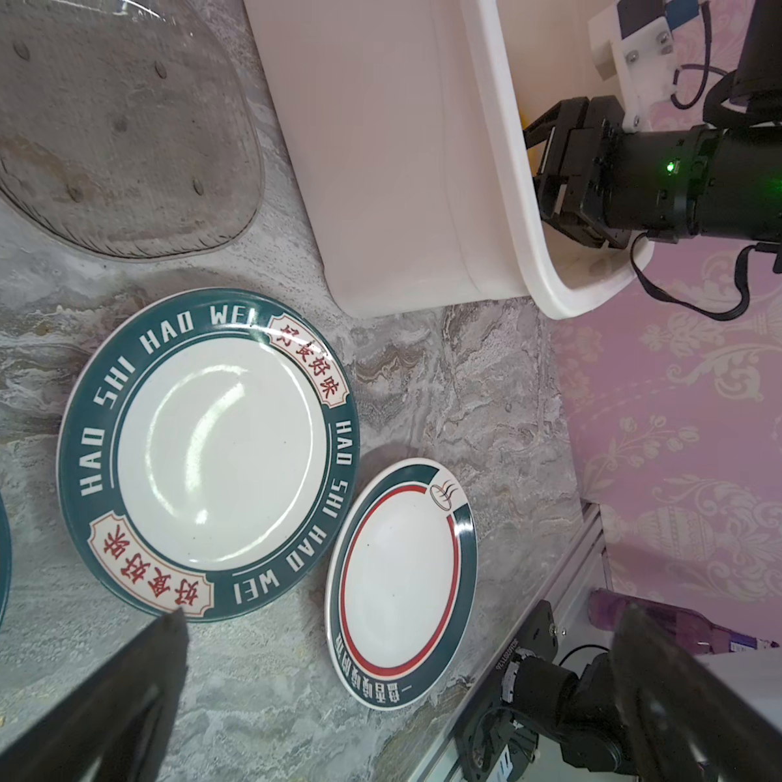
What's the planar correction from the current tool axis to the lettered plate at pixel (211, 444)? 11.3 centimetres to the left, then 6.1 centimetres down
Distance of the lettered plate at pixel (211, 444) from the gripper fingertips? ~20.4 centimetres
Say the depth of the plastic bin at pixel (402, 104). ~23.2 centimetres
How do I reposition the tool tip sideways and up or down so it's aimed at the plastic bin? 0.1 centimetres to the right, then 10.7 centimetres up
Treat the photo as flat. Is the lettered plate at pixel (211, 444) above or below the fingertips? above
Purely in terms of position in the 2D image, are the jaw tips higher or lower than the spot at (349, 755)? higher
